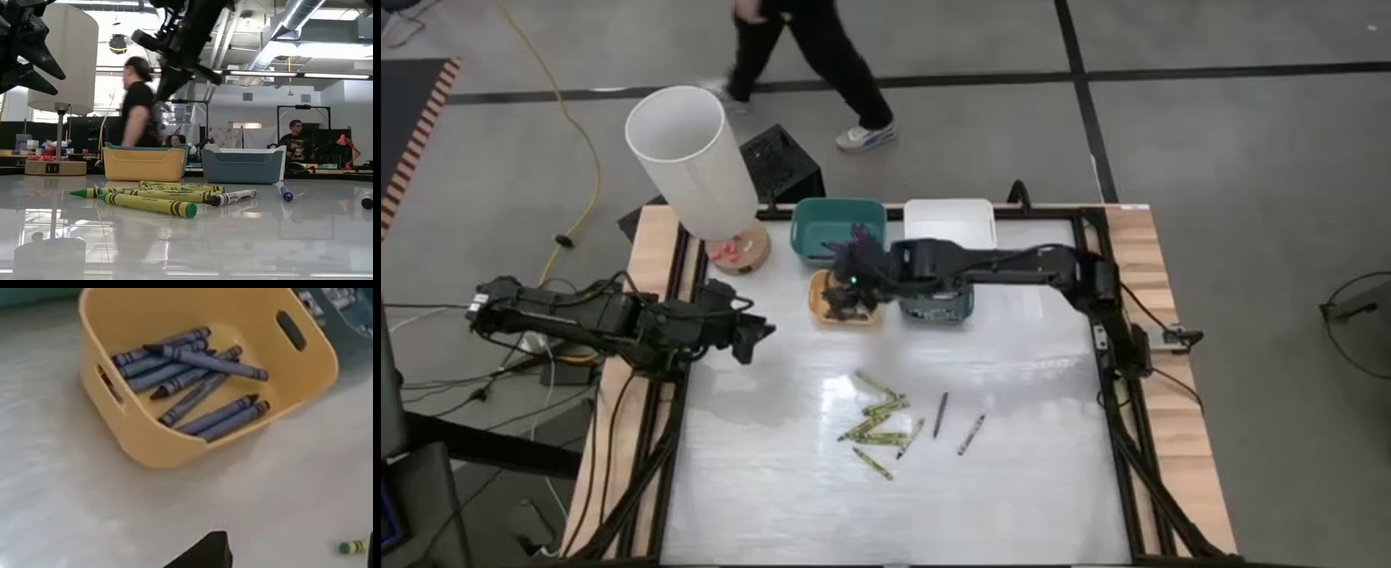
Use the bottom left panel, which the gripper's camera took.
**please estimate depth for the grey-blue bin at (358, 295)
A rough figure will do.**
About 46 centimeters

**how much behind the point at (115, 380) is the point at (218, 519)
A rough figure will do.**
About 4 centimeters

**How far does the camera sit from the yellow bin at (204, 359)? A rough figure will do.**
About 32 centimeters

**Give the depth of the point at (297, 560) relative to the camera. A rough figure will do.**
About 29 centimeters

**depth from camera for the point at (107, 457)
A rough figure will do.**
About 27 centimeters

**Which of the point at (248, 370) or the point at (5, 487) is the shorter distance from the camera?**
The point at (5, 487)

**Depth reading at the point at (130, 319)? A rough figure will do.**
About 29 centimeters

